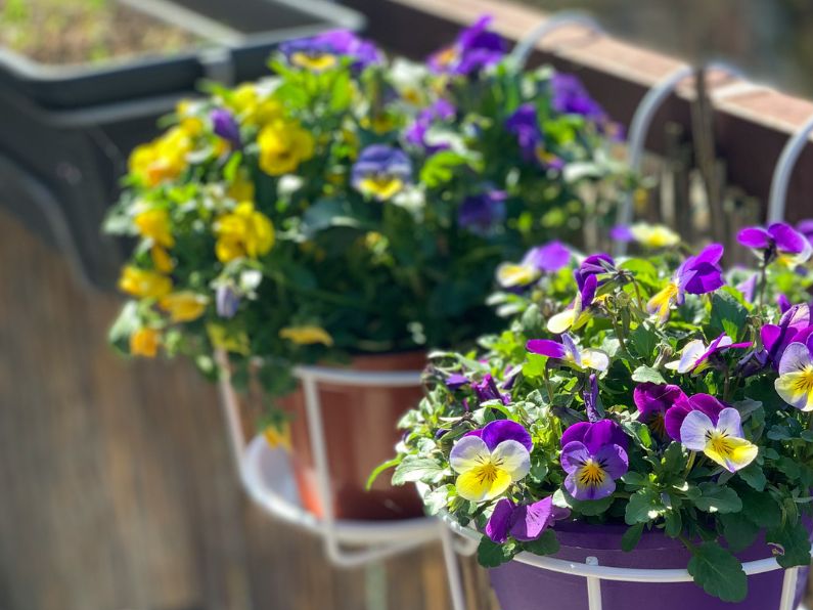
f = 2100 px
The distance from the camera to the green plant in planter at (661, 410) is 32 inches.
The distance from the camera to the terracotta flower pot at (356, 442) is 41 inches.
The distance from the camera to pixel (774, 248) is 34 inches.
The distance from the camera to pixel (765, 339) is 32 inches.
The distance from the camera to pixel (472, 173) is 40 inches.
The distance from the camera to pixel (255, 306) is 39 inches.
